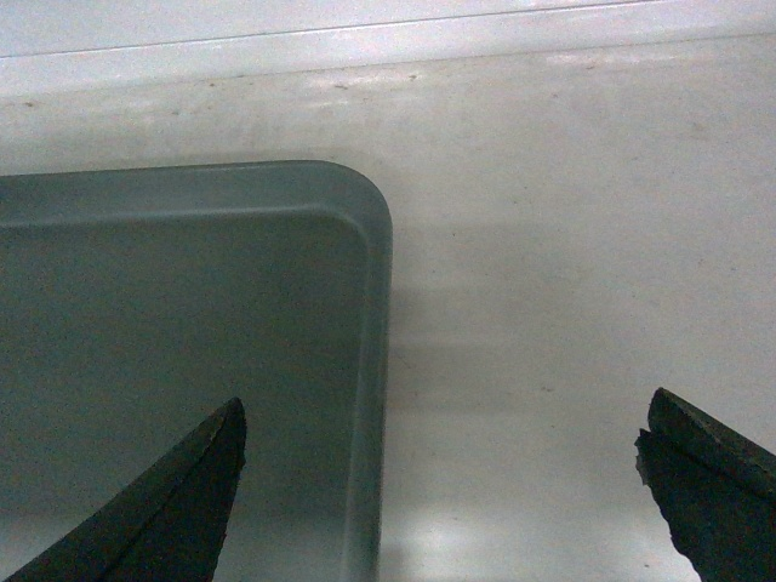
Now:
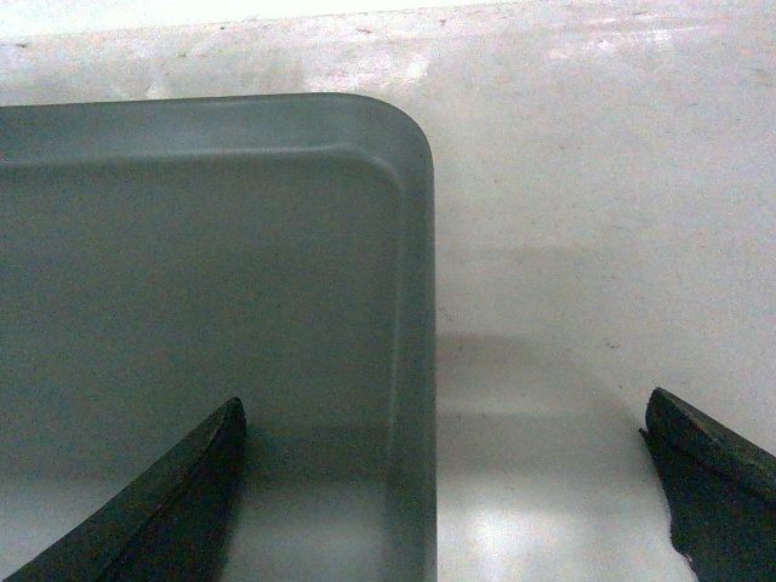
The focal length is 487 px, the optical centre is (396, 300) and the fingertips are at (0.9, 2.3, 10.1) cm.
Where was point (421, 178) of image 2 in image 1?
[383, 236]
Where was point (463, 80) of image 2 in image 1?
[430, 135]
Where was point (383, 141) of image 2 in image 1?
[351, 202]
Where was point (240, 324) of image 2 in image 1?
[225, 365]
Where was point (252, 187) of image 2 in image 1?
[235, 243]
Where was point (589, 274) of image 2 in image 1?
[536, 324]
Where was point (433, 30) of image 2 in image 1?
[403, 86]
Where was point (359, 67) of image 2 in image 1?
[335, 123]
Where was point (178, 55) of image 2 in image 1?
[172, 112]
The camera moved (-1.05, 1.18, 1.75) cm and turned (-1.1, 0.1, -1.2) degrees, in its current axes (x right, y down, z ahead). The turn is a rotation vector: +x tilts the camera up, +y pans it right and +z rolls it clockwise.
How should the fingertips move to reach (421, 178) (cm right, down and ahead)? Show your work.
In image 1: (383, 236)
Lens distortion: small
Without the rotation = (383, 236) rotated by (1.1, -0.1, 1.2) degrees = (384, 226)
Shift in y = 226 − 178 = 48 px
Pixels from centre = 226 − 300 = -74 px
Depth = (focal length × move down − pixels from centre × move ahead) ÷ shift = (487 × 1.18 − (-74) × 1.75) ÷ 48 = (574.66 − (-129.5)) ÷ 48 = 704.16 ÷ 48 = 14.7 cm
Right of the camera = (x − centre x) × depth ÷ focal length = (421 − 396) × 14.7 ÷ 487 = 0.8 cm
Down from the camera = (y − centre y) × depth ÷ focal length = (178 − 300) × 14.7 ÷ 487 = -3.7 cm
Offset = (right, down, depth) − fingertips = (0.8, -3.7, 14.7) − (0.9, 2.3, 10.1) = (-0.1, -6.0, 4.6) cm
Would closing now pinch that exact spot? no
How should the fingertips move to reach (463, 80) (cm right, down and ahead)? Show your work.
In image 1: (430, 135)
Lens distortion: small
Without the rotation = (430, 135) rotated by (1.1, -0.1, 1.2) degrees = (433, 125)
Shift in y = 125 − 80 = 45 px
Pixels from centre = 125 − 300 = -175 px
Depth = (focal length × move down − pixels from centre × move ahead) ÷ shift = (487 × 1.18 − (-175) × 1.75) ÷ 45 = (574.66 − (-306.25)) ÷ 45 = 880.91 ÷ 45 = 19.6 cm
Right of the camera = (x − centre x) × depth ÷ focal length = (463 − 396) × 19.6 ÷ 487 = 2.7 cm
Down from the camera = (y − centre y) × depth ÷ focal length = (80 − 300) × 19.6 ÷ 487 = -8.9 cm
Offset = (right, down, depth) − fingertips = (2.7, -8.9, 19.6) − (0.9, 2.3, 10.1) = (1.8, -11.2, 9.5) cm
Would closing now pinch that exact spot? no
